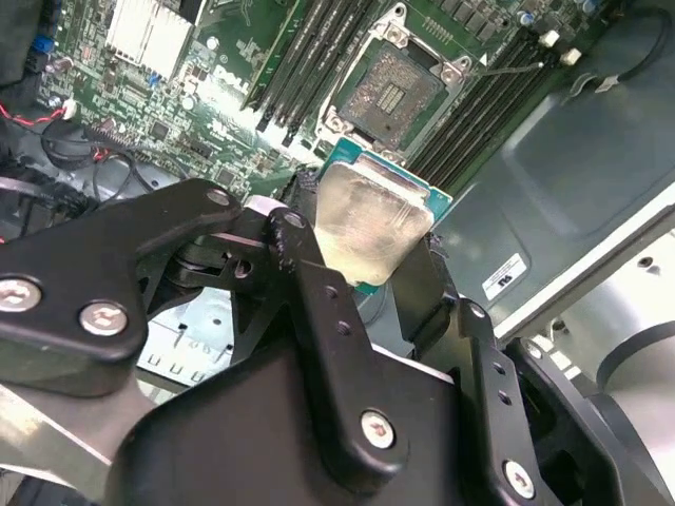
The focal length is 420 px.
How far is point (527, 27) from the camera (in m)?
0.265
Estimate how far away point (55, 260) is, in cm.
6.5
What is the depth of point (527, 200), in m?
0.262
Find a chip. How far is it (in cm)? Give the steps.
Position in the image: (397, 90)
Edges: (365, 133), (416, 63)
Size in pixels = √((416 − 365)² + (133 − 63)²) = 87 px
Physical size ≈ 5.8 cm
Distance = focal length × physical size / size in pixels = 420 × 5.8 / 87 = 28.0 cm
